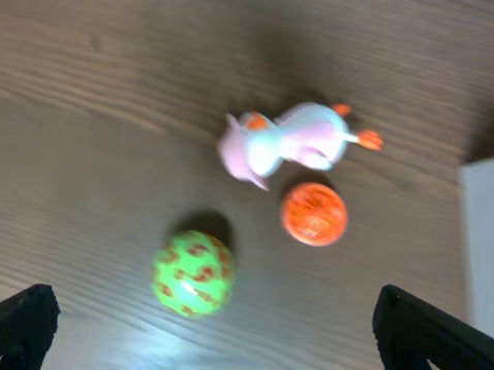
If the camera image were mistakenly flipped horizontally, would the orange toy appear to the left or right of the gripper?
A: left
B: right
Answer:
A
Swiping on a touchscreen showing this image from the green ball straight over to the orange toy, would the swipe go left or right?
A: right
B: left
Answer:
A
